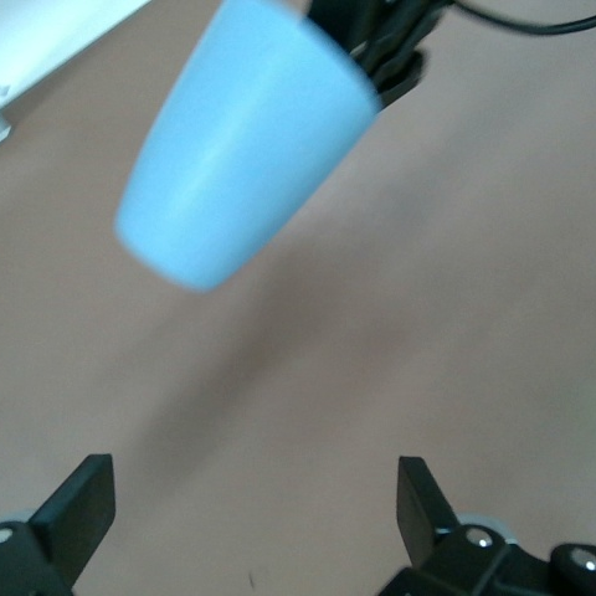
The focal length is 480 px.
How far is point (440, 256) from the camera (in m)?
0.689
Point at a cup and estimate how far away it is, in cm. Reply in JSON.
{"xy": [239, 142], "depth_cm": 29.4}
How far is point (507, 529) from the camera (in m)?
0.631
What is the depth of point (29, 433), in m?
0.583
